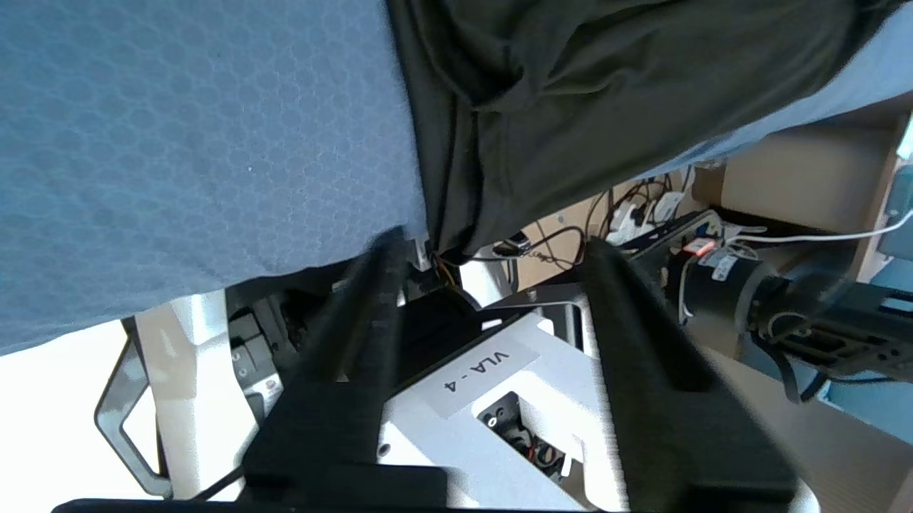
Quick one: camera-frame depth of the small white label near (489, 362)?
Roughly 38.3 cm

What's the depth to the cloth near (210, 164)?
Roughly 15.8 cm

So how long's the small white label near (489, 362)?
Roughly 9.3 cm

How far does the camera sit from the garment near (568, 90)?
Roughly 21.4 cm

